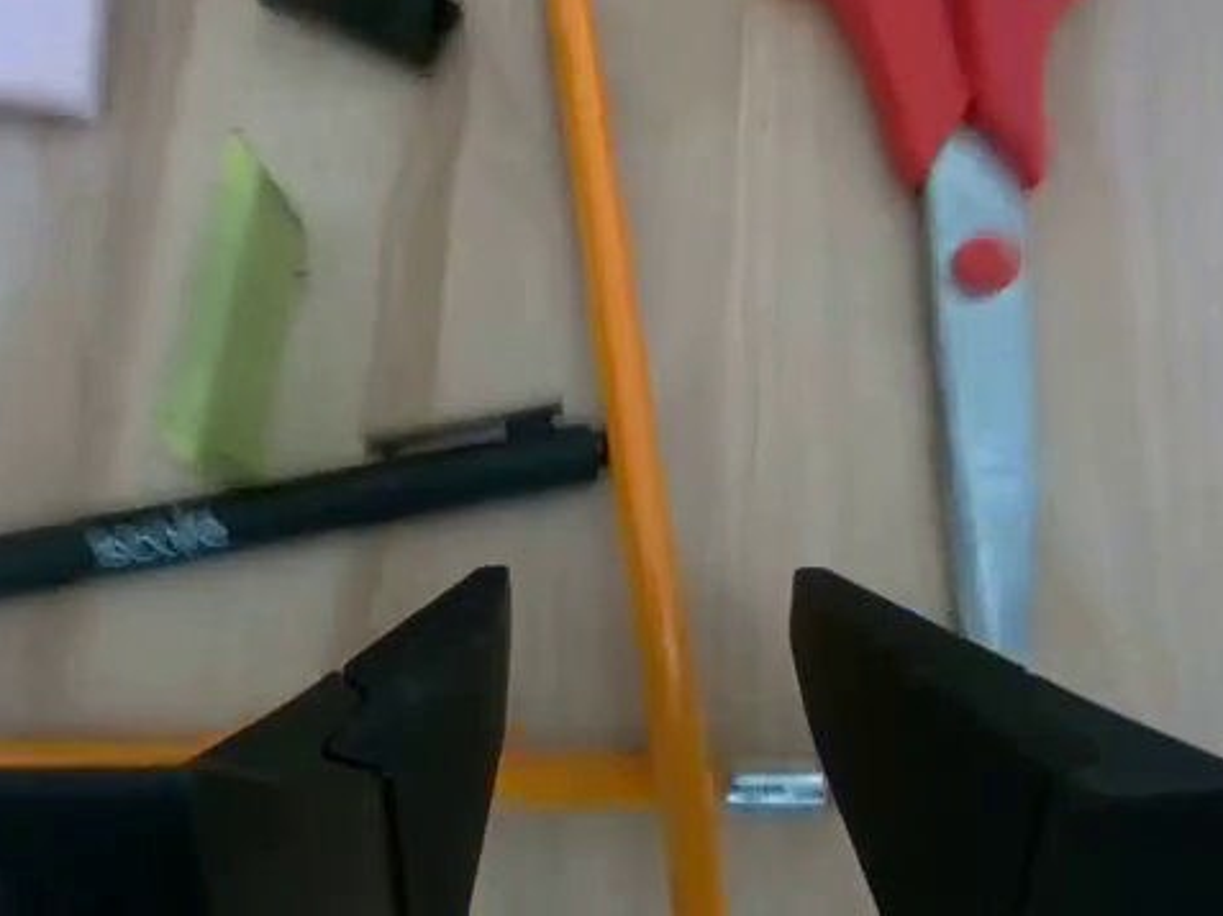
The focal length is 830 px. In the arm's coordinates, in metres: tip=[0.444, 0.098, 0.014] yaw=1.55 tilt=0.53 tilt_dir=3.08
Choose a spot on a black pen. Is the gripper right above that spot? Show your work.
Black pen: at (185, 537)
Spot straight below the gripper: (638, 599)
Error right in the image ≈ -0.065 m
Error up in the image ≈ 0.009 m
Image right, in the arm's axes = (cos(yaw), sin(yaw)) = (cos(1.55), sin(1.55)) = (0.021, 1.000)
Image up, in the arm's axes = (-sin(yaw), cos(yaw)) = (-1.000, 0.021)
Move = error right · image right + error up · image up = -0.065 · (0.021, 1.000) + 0.009 · (-1.000, 0.021) = (-0.010, -0.065) m
Target = tip + move = (0.444, 0.098) + (-0.010, -0.065) = (0.434, 0.033) m
Length of the move = √((-0.010)² + (-0.065)²) = 0.066 m
Lined up (within 0.02 m)? 0.066 ≥ 0.02, so no
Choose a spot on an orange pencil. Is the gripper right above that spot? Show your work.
Orange pencil: at (614, 432)
Spot straight below the gripper: (638, 599)
Error right in the image ≈ -0.004 m
Error up in the image ≈ 0.026 m
Image right, in the arm's axes = (cos(yaw), sin(yaw)) = (cos(1.55), sin(1.55)) = (0.021, 1.000)
Image up, in the arm's axes = (-sin(yaw), cos(yaw)) = (-1.000, 0.021)
Move = error right · image right + error up · image up = -0.004 · (0.021, 1.000) + 0.026 · (-1.000, 0.021) = (-0.026, -0.003) m
Target = tip + move = (0.444, 0.098) + (-0.026, -0.003) = (0.418, 0.095) m
Length of the move = √((-0.026)² + (-0.003)²) = 0.026 m
Lined up (within 0.02 m)? 0.026 ≥ 0.02, so no
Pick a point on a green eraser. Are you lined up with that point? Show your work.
Green eraser: at (234, 298)
Spot straight below the gripper: (638, 599)
Error right in the image ≈ -0.057 m
Error up in the image ≈ 0.041 m
Image right, in the arm's axes = (cos(yaw), sin(yaw)) = (cos(1.55), sin(1.55)) = (0.021, 1.000)
Image up, in the arm's axes = (-sin(yaw), cos(yaw)) = (-1.000, 0.021)
Move = error right · image right + error up · image up = -0.057 · (0.021, 1.000) + 0.041 · (-1.000, 0.021) = (-0.042, -0.056) m
Target = tip + move = (0.444, 0.098) + (-0.042, -0.056) = (0.402, 0.042) m
Length of the move = √((-0.042)² + (-0.056)²) = 0.070 m
Lined up (within 0.02 m)? 0.070 ≥ 0.02, so no
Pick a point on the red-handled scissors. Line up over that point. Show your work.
Red-handled scissors: at (973, 224)
Spot straight below the gripper: (638, 599)
Error right in the image ≈ 0.056 m
Error up in the image ≈ 0.061 m
Image right, in the arm's axes = (cos(yaw), sin(yaw)) = (cos(1.55), sin(1.55)) = (0.021, 1.000)
Image up, in the arm's axes = (-sin(yaw), cos(yaw)) = (-1.000, 0.021)
Move = error right · image right + error up · image up = 0.056 · (0.021, 1.000) + 0.061 · (-1.000, 0.021) = (-0.060, 0.057) m
Target = tip + move = (0.444, 0.098) + (-0.060, 0.057) = (0.384, 0.155) m
Length of the move = √((-0.060)² + 0.057²) = 0.083 m
Lined up before moving (within 0.02 m)? 0.083 ≥ 0.02, so no
